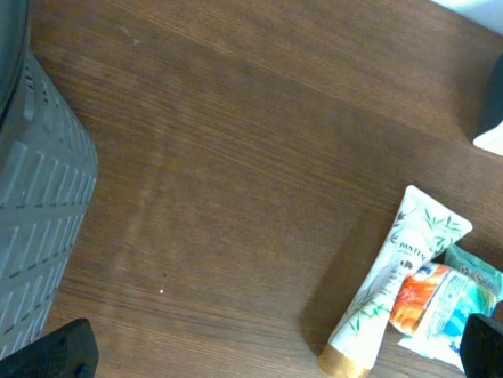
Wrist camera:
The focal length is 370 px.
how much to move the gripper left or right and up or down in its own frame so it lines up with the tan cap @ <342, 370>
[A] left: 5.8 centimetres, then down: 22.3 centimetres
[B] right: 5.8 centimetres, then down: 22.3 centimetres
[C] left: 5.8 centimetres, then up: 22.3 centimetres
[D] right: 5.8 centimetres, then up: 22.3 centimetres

[B]

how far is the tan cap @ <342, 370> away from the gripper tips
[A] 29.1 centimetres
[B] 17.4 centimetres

[A]

